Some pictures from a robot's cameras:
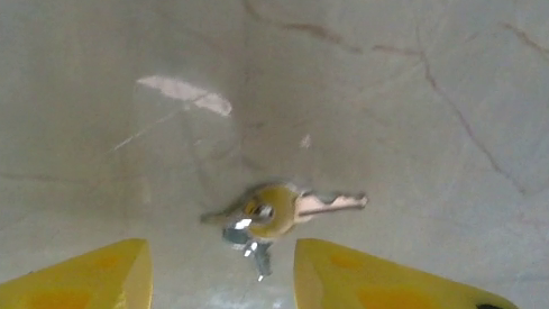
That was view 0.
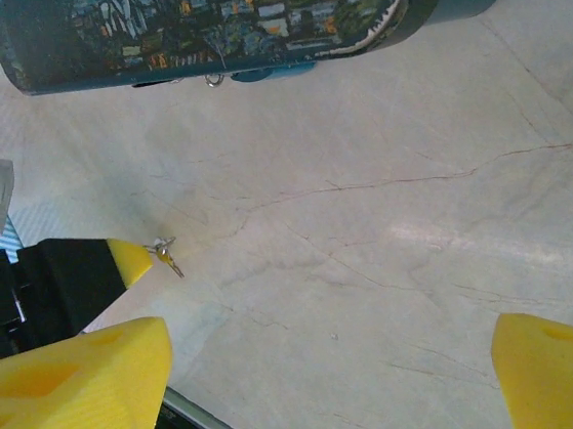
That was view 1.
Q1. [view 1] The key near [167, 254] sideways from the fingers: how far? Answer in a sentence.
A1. Centering the tool tip on the key near [167, 254] calls for a sideways translation of 12.0 cm to the left.

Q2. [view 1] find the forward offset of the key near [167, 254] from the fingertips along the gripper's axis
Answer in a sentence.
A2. Along where the gripper points, the separation between its tips and the key near [167, 254] is 18.0 cm.

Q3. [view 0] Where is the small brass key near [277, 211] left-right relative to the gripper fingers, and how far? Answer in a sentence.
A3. The lateral offset of the small brass key near [277, 211] from the gripper fingertips is 1.3 cm to the right.

